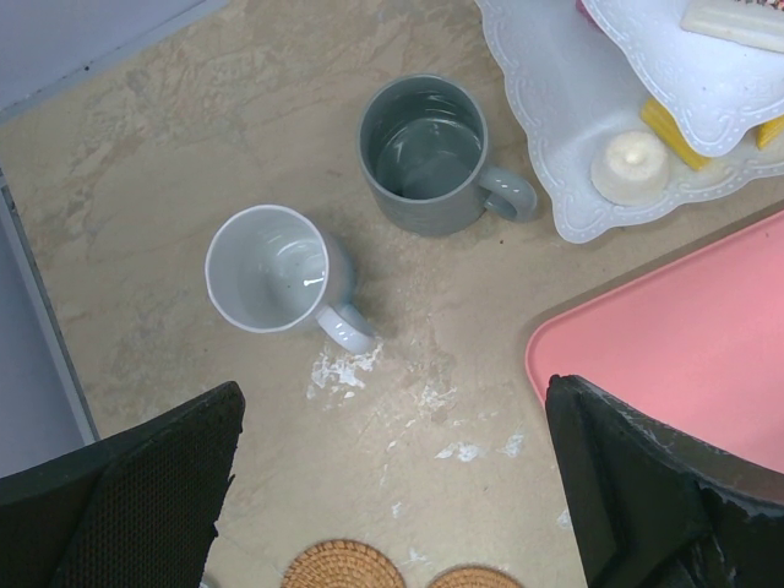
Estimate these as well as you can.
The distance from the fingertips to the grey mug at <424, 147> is 0.308 metres.
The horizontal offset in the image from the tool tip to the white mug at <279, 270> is 0.117 metres left.
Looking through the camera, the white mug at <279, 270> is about 0.436 metres away.
